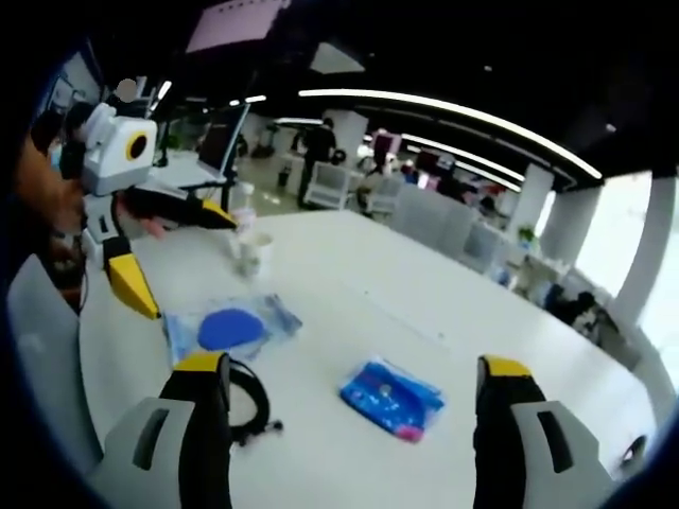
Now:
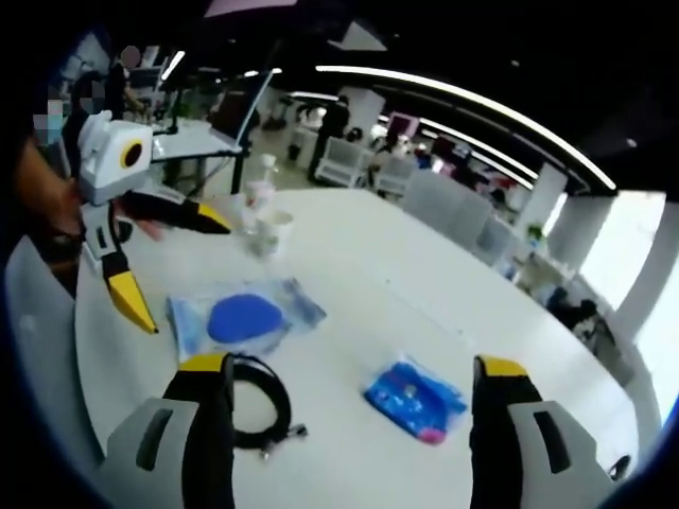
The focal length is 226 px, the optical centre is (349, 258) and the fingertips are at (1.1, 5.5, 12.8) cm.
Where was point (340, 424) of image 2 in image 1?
[315, 421]
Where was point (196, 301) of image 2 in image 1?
[188, 315]
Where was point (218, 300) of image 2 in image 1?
[206, 315]
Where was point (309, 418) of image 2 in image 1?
[285, 414]
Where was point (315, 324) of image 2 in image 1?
[293, 332]
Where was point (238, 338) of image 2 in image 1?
[224, 346]
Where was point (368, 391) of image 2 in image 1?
[343, 391]
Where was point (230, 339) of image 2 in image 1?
[218, 347]
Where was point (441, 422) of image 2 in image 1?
[420, 420]
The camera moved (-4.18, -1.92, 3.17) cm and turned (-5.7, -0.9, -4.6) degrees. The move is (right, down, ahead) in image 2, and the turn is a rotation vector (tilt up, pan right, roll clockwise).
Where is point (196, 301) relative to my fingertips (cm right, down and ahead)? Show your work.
Match in image 1: (188, 315)
Lens distortion: too large to triangulate
Depth ≈ 26.4 cm
Right of the camera ≈ -21.9 cm
Down from the camera ≈ 6.2 cm
Offset = (right, down, depth) - fingertips = (-21.9, 6.2, 26.4) - (1.1, 5.5, 12.8) = (-23.0, 0.7, 13.6) cm
Would closing now pinch that exact spot? no
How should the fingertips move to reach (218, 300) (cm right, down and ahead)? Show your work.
Match in image 1: (206, 315)
Lens distortion: too large to triangulate
Depth ≈ 28.4 cm
Right of the camera ≈ -19.2 cm
Down from the camera ≈ 6.2 cm
Offset = (right, down, depth) - fingertips = (-19.2, 6.2, 28.4) - (1.1, 5.5, 12.8) = (-20.3, 0.7, 15.6) cm
Would closing now pinch that exact spot? no
